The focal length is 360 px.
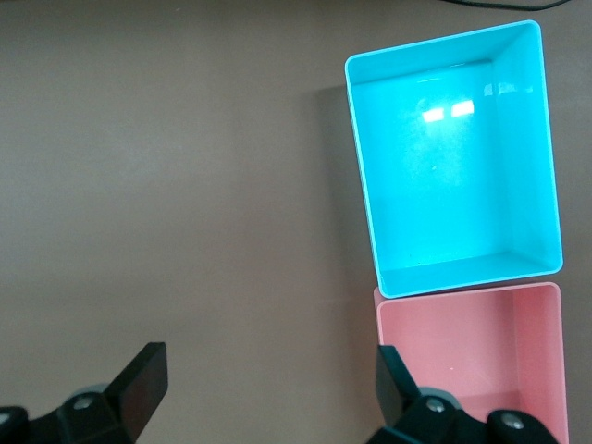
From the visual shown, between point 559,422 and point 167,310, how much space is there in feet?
2.022

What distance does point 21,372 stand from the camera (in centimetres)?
64.1

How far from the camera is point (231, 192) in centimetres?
58.3

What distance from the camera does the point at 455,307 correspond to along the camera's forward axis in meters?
0.576

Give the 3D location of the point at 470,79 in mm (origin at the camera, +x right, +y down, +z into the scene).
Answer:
(263, -221, 542)

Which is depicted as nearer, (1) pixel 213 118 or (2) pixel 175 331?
(1) pixel 213 118

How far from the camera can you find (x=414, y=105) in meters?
0.552

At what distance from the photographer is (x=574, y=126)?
53.8 centimetres

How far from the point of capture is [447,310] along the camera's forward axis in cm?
57.7

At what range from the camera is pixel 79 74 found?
1.899ft

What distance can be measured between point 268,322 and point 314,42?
1.495 ft

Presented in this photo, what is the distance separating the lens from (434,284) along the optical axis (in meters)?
0.490

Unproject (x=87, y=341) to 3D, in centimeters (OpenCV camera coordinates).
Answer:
(-37.3, 20.9, 62.7)

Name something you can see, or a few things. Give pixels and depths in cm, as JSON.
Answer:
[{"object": "blue bin", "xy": [364, 185], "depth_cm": 48.5}]

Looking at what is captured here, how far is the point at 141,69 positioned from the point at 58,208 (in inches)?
10.76

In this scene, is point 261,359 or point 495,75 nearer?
point 495,75

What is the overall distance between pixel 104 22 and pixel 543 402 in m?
0.897
